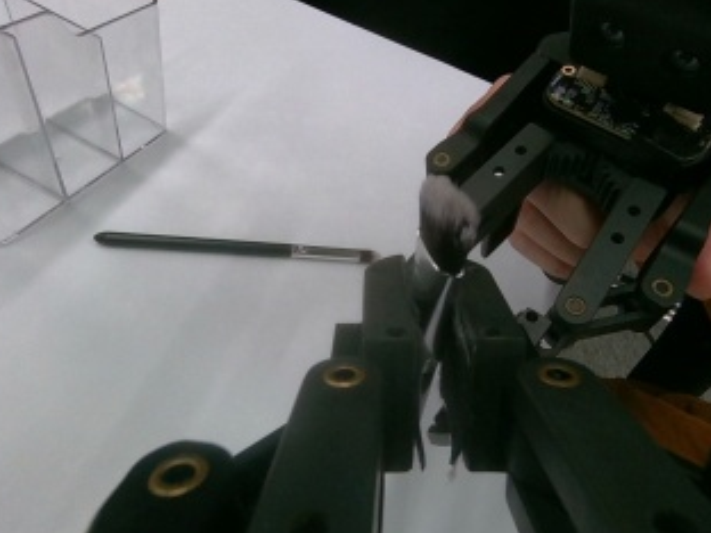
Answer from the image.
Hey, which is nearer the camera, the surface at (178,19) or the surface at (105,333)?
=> The surface at (105,333) sits closer.
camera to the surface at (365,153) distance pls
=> Looks like 35.9 cm.
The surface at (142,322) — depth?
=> I'd say 24.3 cm.
